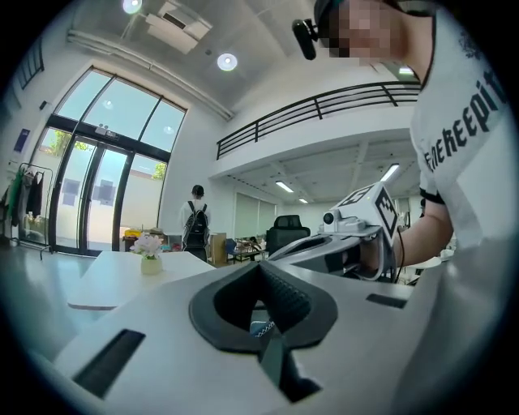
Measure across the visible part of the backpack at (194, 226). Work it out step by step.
Physical span ≈ 32.8 cm
Edge pixels: (185, 225), (208, 228)
Apparent span = sqrt((208 - 185)^2 + (228 - 225)^2) = 23 px
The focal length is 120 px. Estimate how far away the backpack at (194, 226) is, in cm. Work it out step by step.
Distance = focal length * physical span / apparent span = 120 * 32.8 / 23 = 171.1 cm
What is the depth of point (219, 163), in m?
3.54
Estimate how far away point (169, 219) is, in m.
2.64
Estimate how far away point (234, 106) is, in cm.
355.8
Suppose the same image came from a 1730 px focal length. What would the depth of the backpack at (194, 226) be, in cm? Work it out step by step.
Distance = focal length * physical span / apparent span = 1730 * 32.8 / 23 = 2467.1 cm
